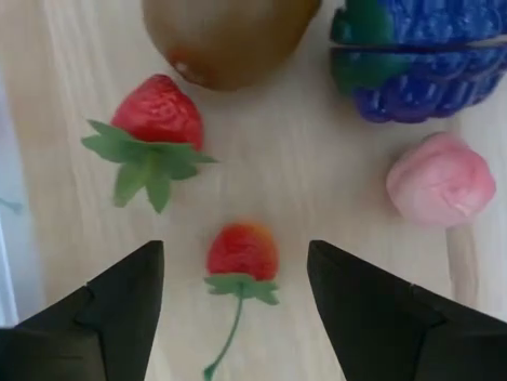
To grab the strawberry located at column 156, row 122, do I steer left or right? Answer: left
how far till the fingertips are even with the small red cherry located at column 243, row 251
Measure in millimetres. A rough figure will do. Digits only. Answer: 11
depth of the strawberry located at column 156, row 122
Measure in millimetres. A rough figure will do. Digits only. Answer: 106
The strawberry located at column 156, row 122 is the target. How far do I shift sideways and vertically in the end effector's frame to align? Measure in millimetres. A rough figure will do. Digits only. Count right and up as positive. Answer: (-26, 41)
